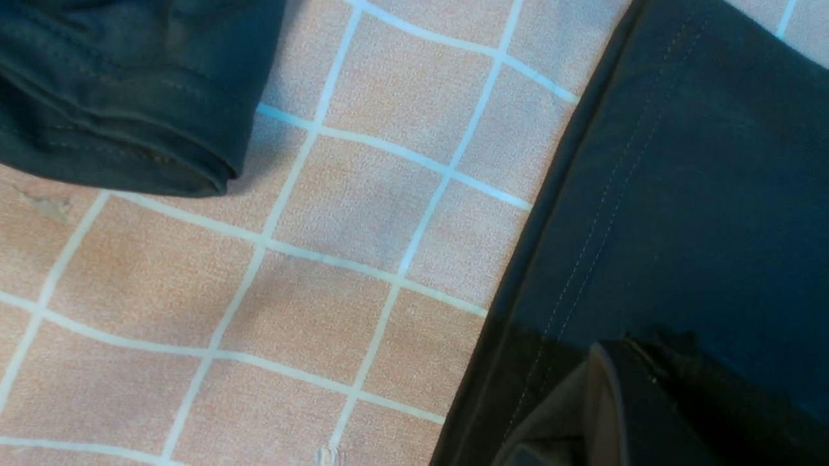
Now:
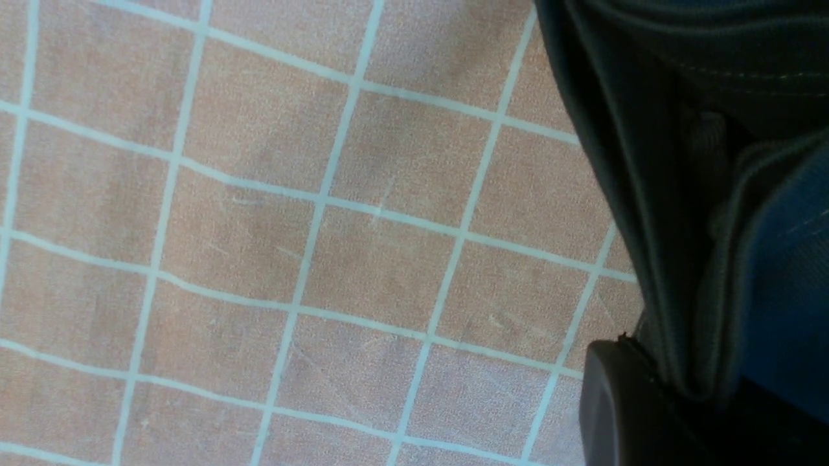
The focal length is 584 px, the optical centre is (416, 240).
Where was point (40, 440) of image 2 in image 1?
out of view
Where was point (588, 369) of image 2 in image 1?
on the gripper
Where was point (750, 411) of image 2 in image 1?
on the gripper
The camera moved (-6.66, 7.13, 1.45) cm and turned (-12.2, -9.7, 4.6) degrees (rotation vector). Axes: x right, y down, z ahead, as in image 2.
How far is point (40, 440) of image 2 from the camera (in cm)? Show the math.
In image 1: out of view, so can't triangulate
Depth ≈ 20.7 cm
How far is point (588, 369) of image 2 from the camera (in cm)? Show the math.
In image 1: it moves with the camera, so can't triangulate
Depth ≈ 11.6 cm
